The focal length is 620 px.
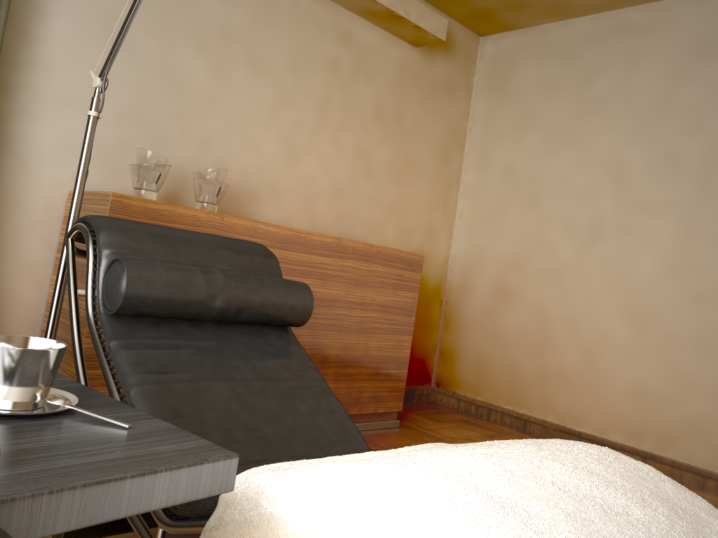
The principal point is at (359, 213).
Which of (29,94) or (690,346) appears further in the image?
(690,346)

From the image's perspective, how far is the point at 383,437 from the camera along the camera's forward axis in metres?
2.94

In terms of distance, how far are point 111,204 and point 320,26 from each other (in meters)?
1.64

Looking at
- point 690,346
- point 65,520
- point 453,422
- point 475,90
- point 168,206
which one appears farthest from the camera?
point 475,90

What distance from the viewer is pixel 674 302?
309 cm

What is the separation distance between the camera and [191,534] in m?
1.01

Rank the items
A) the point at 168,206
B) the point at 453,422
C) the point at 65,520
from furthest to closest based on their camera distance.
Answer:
the point at 453,422
the point at 168,206
the point at 65,520

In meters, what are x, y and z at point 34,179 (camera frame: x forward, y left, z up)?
(2.35, 1.23, 0.13)

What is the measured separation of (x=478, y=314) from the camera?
12.7 feet

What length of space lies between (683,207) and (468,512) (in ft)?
9.48

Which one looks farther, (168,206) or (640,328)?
(640,328)

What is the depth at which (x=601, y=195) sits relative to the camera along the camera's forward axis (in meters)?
3.45

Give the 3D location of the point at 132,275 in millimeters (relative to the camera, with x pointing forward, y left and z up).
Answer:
(1394, 509, -140)

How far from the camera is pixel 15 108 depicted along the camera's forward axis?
2294 mm

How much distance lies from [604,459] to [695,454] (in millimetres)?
2336

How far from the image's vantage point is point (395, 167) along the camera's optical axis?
3.72 meters

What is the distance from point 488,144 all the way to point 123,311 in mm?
3071

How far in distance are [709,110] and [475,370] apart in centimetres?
196

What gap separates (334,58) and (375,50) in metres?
0.33

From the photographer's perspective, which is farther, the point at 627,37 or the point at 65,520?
the point at 627,37

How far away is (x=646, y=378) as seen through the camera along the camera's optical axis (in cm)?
311

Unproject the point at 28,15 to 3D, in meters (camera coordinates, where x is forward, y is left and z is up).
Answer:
(2.31, 1.24, 0.74)

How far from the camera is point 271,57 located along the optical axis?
3.07 m
